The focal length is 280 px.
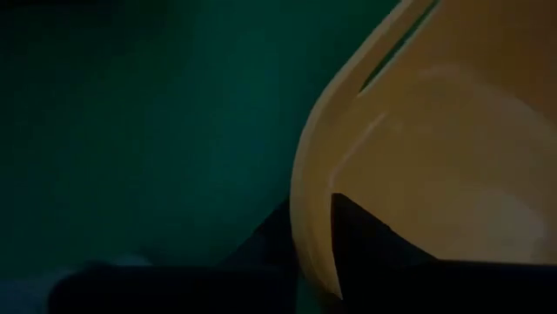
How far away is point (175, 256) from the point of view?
0.607 ft

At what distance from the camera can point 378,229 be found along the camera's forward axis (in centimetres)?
7.5

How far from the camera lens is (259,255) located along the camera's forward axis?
62mm

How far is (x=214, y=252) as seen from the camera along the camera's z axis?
185 mm

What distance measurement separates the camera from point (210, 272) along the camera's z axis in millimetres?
36
